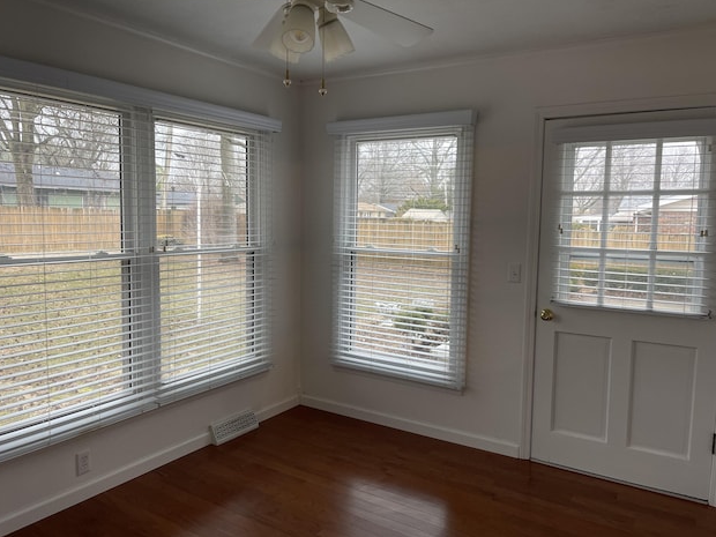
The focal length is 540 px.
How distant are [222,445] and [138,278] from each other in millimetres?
1200

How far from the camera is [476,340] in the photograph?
132 inches

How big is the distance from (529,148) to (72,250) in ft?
8.12

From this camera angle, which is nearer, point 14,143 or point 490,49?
point 14,143

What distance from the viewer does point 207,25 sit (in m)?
2.72

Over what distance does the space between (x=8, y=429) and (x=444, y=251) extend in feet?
8.10

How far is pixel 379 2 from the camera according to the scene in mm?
2417

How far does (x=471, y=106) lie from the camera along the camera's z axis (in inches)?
128

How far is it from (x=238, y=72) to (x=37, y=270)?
170cm

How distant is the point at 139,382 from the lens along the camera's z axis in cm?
291

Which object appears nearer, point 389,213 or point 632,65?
point 632,65

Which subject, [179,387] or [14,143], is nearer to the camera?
[14,143]

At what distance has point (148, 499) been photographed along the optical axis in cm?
270

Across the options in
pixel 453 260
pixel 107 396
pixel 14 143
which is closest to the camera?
pixel 14 143

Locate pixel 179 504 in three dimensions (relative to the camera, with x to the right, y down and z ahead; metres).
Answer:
(-0.89, 1.17, 2.67)

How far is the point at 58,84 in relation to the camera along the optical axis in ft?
7.84

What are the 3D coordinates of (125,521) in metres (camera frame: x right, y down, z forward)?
(-1.09, 1.18, 2.51)

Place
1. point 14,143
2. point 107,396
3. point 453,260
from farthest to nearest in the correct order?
point 453,260 → point 107,396 → point 14,143

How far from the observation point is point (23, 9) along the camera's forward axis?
2301 mm

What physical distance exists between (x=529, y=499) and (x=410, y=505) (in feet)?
2.05

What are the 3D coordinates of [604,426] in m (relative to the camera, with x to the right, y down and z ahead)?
(1.38, 0.88, 3.01)

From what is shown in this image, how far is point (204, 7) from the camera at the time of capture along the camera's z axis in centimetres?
245

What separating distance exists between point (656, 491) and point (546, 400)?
0.70 m
